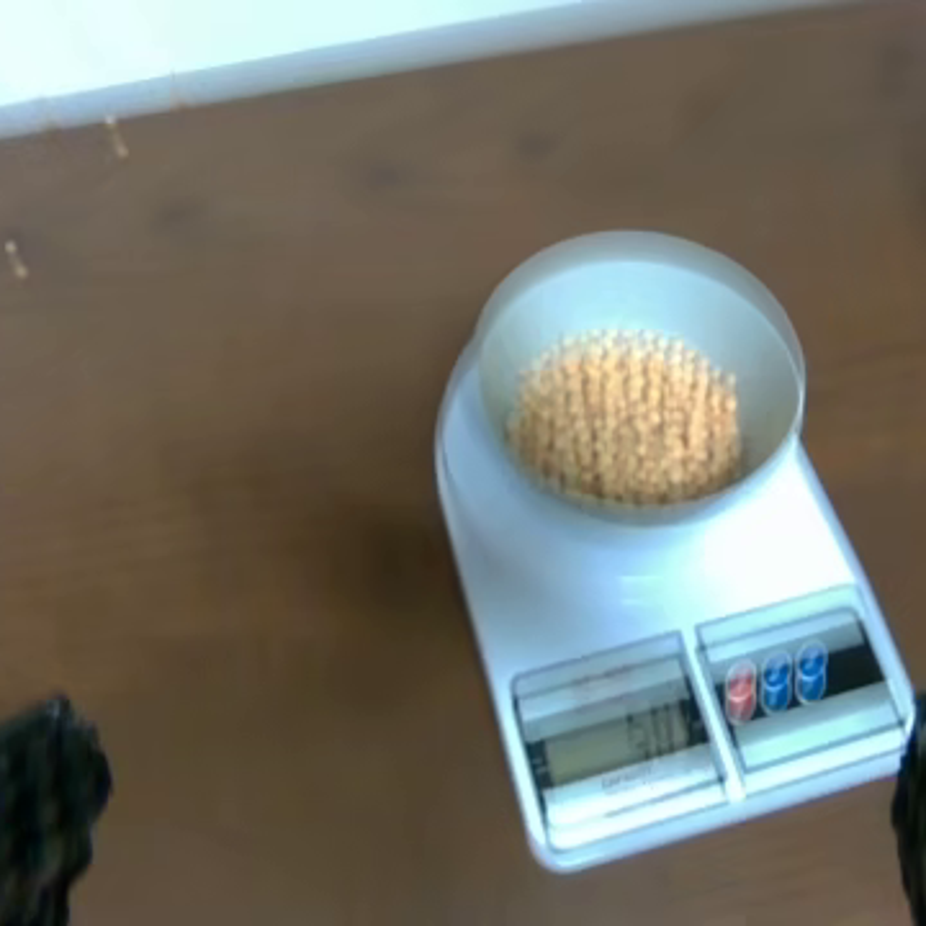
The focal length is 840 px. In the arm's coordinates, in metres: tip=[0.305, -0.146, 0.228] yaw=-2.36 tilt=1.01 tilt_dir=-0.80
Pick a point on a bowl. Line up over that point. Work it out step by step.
Bowl: at (770, 387)
Going straight down, the gripper lands at: (489, 906)
Error right in the picture ≈ 0.103 m
Error up in the picture ≈ 0.170 m
Picture right, in the arm's axes = (cos(yaw), sin(yaw)) = (cos(-2.36), sin(-2.36)) = (-0.710, -0.704)
Picture up, in the arm's axes = (-sin(yaw), cos(yaw)) = (0.704, -0.710)
Move = error right × picture right + error up × picture up = 0.103 × (-0.710, -0.704) + 0.170 × (0.704, -0.710) = (0.047, -0.193) m
New position = tip + move = (0.305, -0.146) + (0.047, -0.193) = (0.352, -0.339) m
Distance to move = √(0.047² + (-0.193)²) = 0.199 m
Lined up already (within 0.02 m)? 0.199 ≥ 0.02, so no
